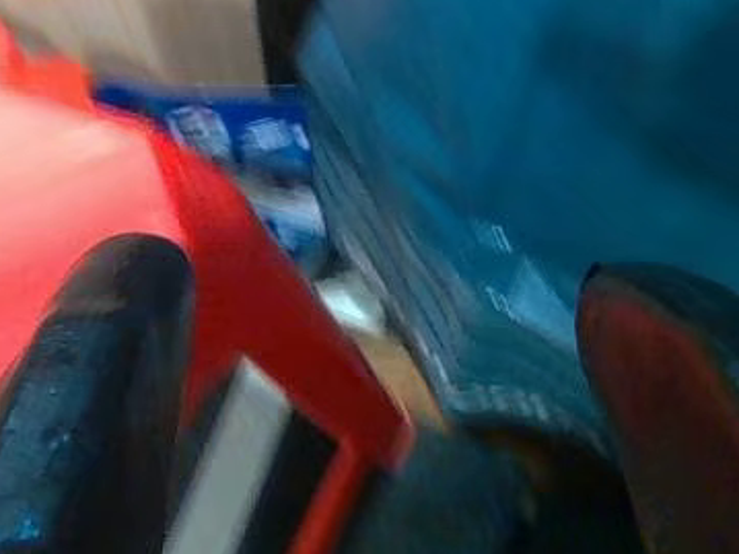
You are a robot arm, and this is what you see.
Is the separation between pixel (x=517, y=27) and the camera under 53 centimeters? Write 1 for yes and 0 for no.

1

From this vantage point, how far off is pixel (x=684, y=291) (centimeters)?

8.7 centimeters

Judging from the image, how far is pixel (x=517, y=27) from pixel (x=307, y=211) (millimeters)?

471 millimeters

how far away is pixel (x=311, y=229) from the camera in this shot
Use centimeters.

77.4 centimeters

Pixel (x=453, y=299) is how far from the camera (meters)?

0.483 meters

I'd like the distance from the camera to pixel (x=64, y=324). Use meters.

0.073 meters

